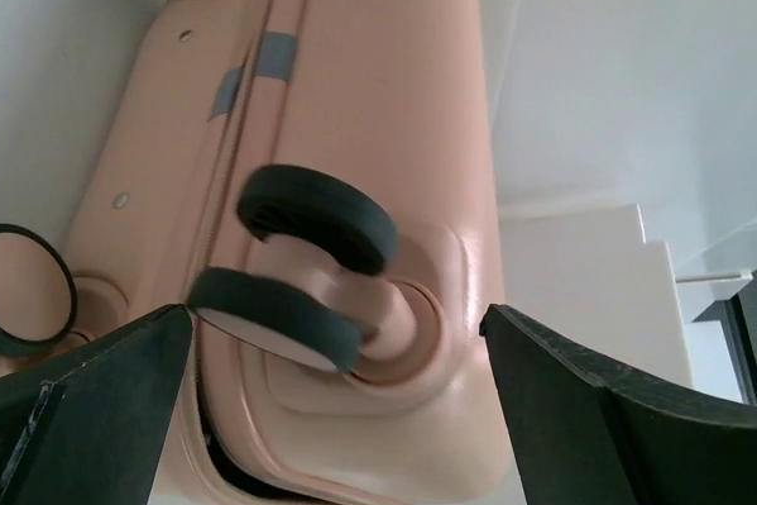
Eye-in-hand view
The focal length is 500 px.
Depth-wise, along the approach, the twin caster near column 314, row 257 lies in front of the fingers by 23 mm.
